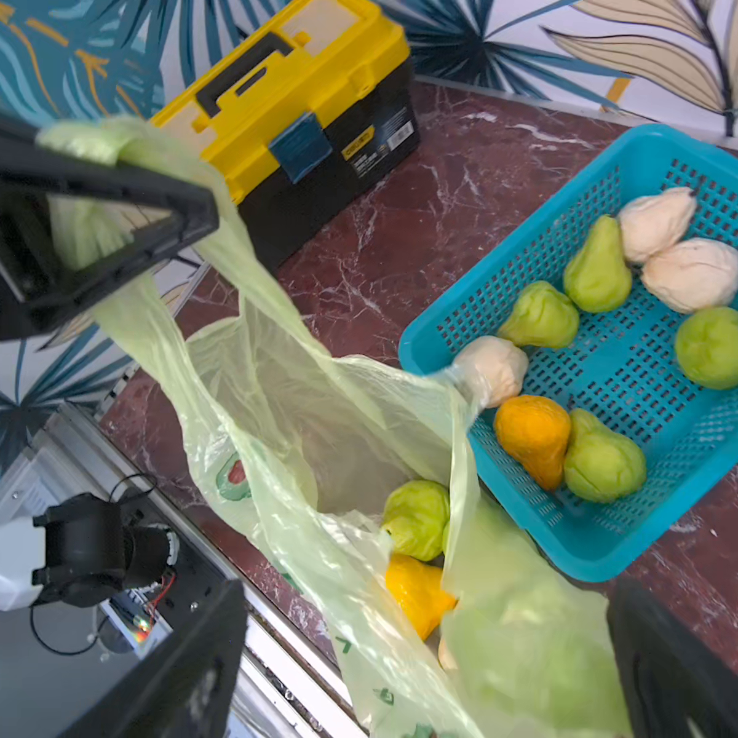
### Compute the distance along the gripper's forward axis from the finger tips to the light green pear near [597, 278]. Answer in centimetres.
roughly 36.0 cm

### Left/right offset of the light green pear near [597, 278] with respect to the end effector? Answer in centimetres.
right: 17.5 cm

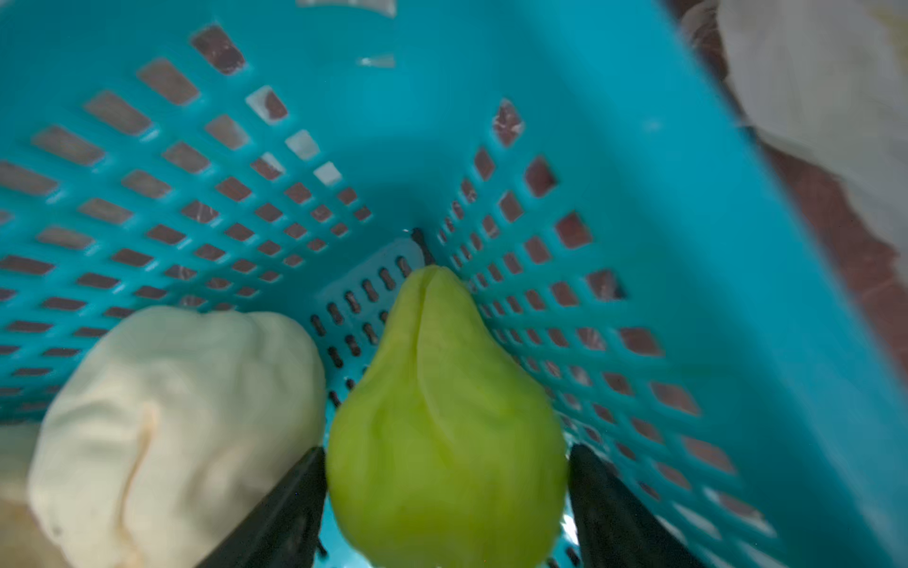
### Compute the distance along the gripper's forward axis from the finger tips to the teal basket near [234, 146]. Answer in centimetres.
roughly 2.4 cm

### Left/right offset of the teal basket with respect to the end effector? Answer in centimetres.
left: 5.5 cm

